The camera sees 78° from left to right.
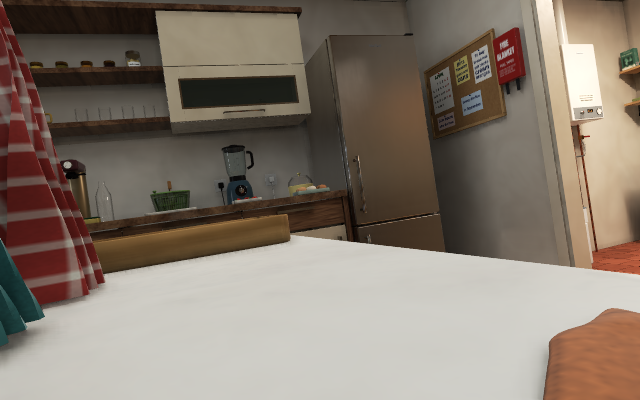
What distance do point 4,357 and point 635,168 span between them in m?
5.274

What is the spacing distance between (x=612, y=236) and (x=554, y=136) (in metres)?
2.534

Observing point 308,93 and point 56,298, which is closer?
point 56,298

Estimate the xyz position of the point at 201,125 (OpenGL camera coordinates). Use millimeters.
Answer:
(-771, 485, -2562)

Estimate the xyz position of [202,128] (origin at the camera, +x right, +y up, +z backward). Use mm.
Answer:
(-791, 481, -2650)

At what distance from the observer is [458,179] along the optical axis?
3.008 m

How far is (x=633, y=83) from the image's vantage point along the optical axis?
421.1 cm

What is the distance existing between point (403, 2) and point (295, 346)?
3.670m

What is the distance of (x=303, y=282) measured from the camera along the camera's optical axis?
1.128 feet

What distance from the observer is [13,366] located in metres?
0.221

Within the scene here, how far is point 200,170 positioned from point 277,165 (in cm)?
54.6

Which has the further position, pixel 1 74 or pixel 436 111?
pixel 436 111

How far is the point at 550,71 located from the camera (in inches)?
86.79

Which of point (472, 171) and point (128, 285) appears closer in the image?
point (128, 285)

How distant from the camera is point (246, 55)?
2.542 meters

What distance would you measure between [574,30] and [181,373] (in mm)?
4951

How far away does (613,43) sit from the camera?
414.5 centimetres

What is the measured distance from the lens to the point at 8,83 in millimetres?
444

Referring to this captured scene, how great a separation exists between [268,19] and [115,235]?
1659 millimetres

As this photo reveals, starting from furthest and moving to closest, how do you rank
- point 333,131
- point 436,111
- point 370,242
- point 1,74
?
1. point 436,111
2. point 333,131
3. point 370,242
4. point 1,74

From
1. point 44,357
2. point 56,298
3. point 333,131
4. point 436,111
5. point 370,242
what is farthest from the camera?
point 436,111

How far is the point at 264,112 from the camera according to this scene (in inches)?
100.78

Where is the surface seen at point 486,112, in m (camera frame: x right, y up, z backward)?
(1.115, 0.586, -2.636)
